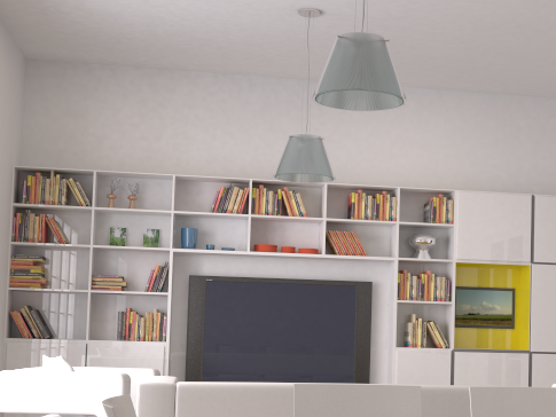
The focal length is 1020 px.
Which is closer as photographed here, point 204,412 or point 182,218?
point 204,412

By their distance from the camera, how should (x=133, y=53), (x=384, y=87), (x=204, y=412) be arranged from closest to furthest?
(x=384, y=87) → (x=204, y=412) → (x=133, y=53)

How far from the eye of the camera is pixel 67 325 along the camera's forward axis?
9135 mm

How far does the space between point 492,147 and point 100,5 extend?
398 cm

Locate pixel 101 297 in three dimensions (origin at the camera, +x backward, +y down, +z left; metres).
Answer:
(-9.19, 0.79, 1.55)

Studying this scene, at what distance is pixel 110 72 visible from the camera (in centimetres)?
953

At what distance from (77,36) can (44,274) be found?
6.80ft

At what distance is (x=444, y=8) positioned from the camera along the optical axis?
7395mm

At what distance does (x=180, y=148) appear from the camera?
9.50 metres

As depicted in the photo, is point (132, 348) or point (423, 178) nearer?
point (132, 348)

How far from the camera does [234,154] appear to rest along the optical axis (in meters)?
9.53

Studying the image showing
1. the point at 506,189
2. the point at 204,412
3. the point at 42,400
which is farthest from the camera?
the point at 506,189

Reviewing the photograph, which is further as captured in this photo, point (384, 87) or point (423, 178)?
point (423, 178)

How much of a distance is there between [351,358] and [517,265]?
1774 mm

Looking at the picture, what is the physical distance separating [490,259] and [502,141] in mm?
1269

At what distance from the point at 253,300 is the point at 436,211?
73.2 inches

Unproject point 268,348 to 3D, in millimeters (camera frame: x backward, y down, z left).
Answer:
(-9171, 1266, 81)

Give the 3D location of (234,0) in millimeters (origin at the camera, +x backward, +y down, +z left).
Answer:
(-7515, -1494, 302)

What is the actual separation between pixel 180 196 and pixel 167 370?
1.58m

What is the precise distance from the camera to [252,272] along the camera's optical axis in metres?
9.32

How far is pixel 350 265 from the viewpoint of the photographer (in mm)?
9400

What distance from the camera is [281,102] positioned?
9622mm

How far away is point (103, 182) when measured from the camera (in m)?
9.32
